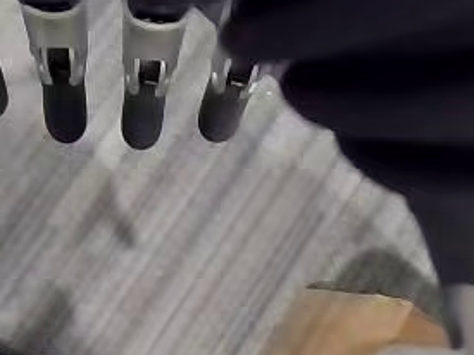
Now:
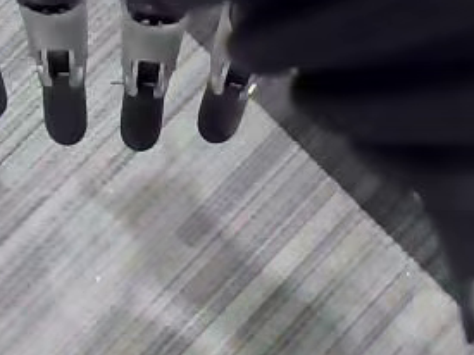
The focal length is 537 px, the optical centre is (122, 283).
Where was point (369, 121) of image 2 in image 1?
on the gripper
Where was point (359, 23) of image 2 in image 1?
on the gripper
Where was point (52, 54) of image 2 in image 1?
on the gripper
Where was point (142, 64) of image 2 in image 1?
on the gripper
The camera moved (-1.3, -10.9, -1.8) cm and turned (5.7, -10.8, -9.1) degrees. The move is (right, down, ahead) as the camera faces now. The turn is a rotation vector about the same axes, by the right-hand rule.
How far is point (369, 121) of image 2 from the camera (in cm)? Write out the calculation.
Same point in image 1: it moves with the camera, so can't triangulate
Depth by eye ≈ 5.9 cm
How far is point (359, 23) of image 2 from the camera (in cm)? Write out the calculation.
Same point in image 1: it moves with the camera, so can't triangulate
Depth by eye ≈ 5.0 cm
